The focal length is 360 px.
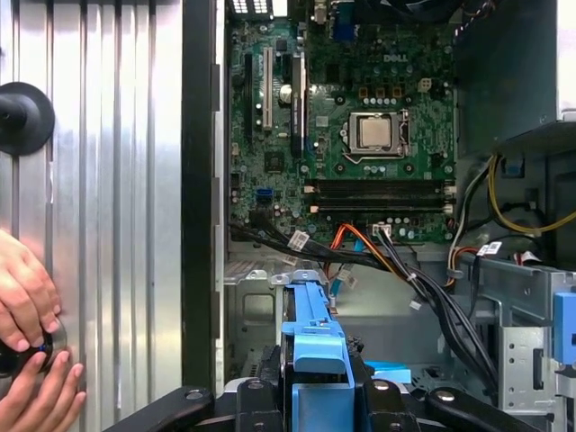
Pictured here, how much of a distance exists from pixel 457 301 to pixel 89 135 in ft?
1.43

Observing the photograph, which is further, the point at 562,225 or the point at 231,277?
the point at 562,225

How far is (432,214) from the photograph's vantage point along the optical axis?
38.7 cm

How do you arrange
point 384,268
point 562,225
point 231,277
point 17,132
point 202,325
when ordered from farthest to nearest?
1. point 17,132
2. point 562,225
3. point 384,268
4. point 231,277
5. point 202,325

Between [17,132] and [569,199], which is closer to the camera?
[569,199]

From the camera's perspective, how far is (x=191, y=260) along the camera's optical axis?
0.23 meters

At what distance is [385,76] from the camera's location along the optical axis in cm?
38.6

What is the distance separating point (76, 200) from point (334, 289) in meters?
0.31

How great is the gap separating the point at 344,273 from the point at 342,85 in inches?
7.93

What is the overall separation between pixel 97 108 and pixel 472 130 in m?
0.41

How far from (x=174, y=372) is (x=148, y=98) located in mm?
317

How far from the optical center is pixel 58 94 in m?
0.41

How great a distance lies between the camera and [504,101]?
308 millimetres

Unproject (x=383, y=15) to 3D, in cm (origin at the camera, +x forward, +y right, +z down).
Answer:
(33.2, 9.1, -19.3)

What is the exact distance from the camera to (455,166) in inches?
15.48

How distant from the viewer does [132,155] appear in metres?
0.41

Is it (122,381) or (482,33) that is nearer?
(482,33)

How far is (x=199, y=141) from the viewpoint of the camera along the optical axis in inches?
9.12

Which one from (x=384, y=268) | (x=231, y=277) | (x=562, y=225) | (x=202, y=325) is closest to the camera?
(x=202, y=325)

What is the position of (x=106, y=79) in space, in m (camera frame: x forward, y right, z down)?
(0.408, -0.208, -0.163)

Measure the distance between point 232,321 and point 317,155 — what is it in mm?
207

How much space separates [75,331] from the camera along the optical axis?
0.41 meters

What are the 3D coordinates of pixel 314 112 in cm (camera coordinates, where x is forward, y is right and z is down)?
(38.9, 3.0, -11.9)
